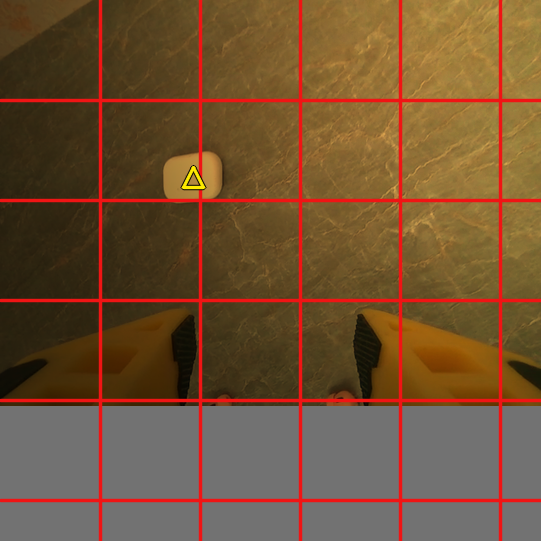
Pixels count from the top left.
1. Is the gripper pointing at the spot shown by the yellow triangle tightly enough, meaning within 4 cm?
no
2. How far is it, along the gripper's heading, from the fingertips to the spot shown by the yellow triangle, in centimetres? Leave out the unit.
20.6
